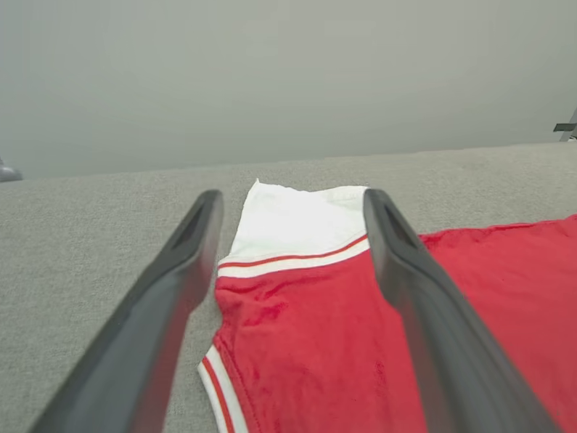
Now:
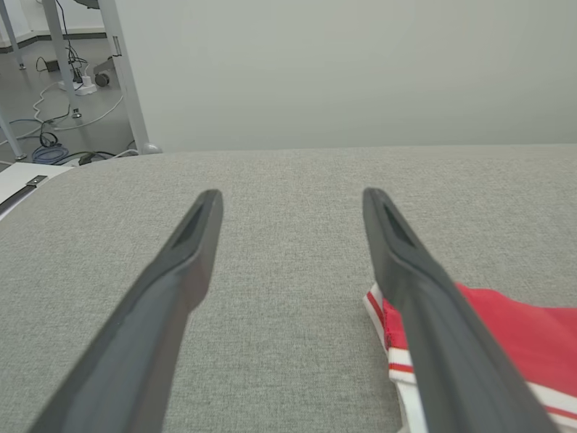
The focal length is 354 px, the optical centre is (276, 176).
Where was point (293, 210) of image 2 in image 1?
[143, 251]
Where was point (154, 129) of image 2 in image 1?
[7, 150]
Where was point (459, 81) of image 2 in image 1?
[340, 91]
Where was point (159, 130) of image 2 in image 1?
[13, 150]
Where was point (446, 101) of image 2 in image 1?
[330, 110]
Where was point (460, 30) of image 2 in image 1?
[337, 41]
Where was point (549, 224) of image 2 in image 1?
hidden
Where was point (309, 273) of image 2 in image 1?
hidden
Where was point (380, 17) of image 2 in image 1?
[257, 26]
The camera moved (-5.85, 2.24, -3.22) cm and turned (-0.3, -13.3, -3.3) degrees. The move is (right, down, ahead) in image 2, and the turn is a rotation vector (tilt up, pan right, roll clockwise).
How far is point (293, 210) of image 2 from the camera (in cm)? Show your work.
In image 1: (143, 251)
Lens distortion: small
Without the rotation = (143, 251) rotated by (0.3, 13.3, 3.3) degrees = (227, 240)
Shift in x = 227 - 293 = -66 px
Pixels from centre = 227 - 276 = -49 px
Depth = (focal length * move right - pixels from centre * move ahead) / shift = (354 * (-5.85) - (-49) * (-3.22)) / (-66) = (-2070.9 - 157.78) / (-66) = -2228.68 / (-66) = 33.8 cm
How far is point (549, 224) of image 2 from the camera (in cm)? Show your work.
In image 1: hidden, so can't triangulate
Estimated depth ≈ 30.3 cm
